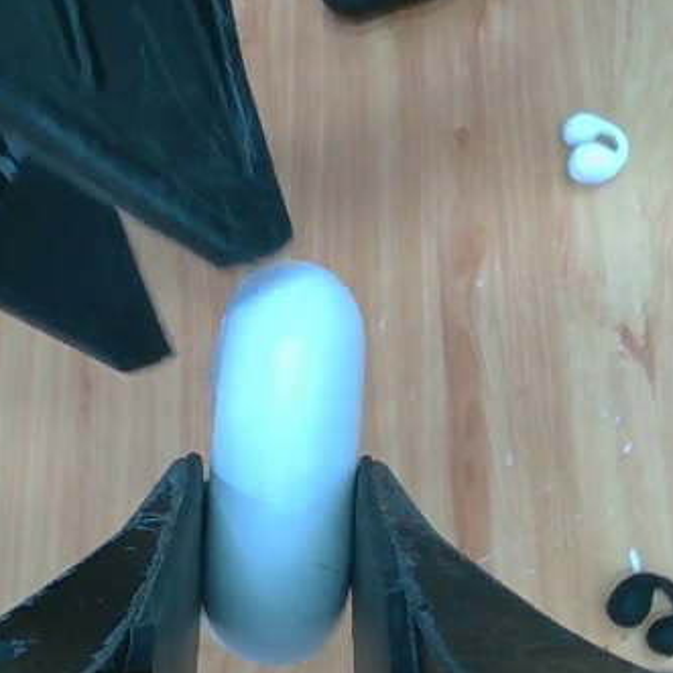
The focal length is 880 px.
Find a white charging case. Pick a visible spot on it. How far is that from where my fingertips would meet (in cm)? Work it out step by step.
Where the fingertips would meet: pixel (282, 479), depth ≈ 14.9 cm
White charging case: pixel (287, 391), depth ≈ 13.1 cm
Forward = object depth - fingertip depth = 13.1 - 14.9 = -1.8 cm
Right of the fingertips ≈ 0.1 cm
Down from the fingertips ≈ -1.5 cm
Total distance = √(forward² + right² + down²) = √((-1.8)² + 0.1² + (-1.5)²) = 2.3 cm
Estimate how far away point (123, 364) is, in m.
0.20
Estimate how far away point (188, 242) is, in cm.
13.0
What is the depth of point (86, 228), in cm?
20.4
